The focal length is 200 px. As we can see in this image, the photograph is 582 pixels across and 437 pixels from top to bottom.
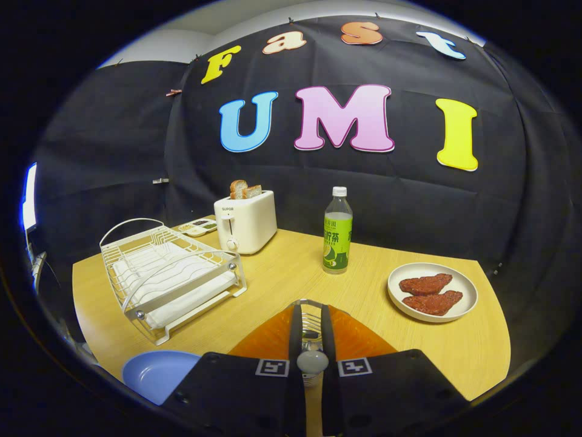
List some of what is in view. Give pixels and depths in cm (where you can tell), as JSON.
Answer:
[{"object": "white plate", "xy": [463, 303], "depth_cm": 22.0}, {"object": "blue plate", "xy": [153, 371]}, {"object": "white wire dish rack", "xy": [172, 276]}, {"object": "metal spoon", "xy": [312, 360], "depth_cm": 6.5}, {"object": "white toaster", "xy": [246, 221], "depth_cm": 48.5}, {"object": "green-labelled bottle", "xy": [337, 233], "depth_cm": 38.4}]

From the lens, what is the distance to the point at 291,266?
1.518 ft

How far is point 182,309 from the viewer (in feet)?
0.872

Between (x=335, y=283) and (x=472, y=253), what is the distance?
1.850ft

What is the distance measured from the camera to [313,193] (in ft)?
2.274

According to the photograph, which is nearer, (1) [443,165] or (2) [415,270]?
(2) [415,270]

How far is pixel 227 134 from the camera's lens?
0.796 metres

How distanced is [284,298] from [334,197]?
0.246 m

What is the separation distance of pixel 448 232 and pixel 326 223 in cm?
46.7

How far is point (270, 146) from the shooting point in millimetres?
721

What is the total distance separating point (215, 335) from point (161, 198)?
1060 mm

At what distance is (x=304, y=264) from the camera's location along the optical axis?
18.41 inches

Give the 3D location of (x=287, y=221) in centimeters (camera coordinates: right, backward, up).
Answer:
(-1.6, -77.4, -1.5)

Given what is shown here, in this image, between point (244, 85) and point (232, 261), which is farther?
point (244, 85)

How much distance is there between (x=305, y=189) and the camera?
703 mm

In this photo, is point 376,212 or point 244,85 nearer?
point 376,212

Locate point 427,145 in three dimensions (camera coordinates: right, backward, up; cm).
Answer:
(41.9, -48.0, 27.3)

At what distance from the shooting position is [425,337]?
18.8cm
